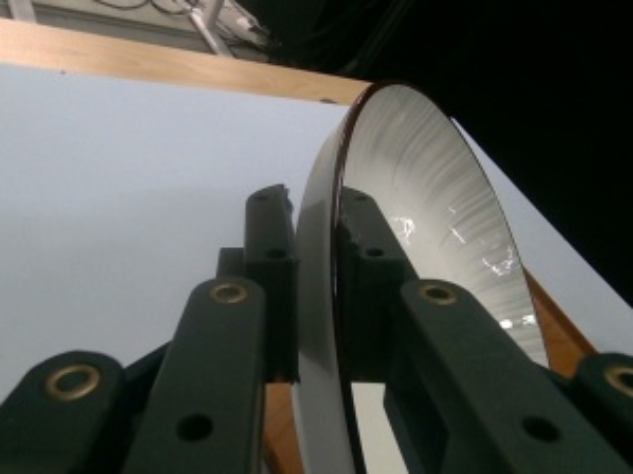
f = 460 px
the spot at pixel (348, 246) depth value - 9.2 cm
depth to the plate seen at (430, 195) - 20.8 cm
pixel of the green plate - Not found
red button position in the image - No red button visible
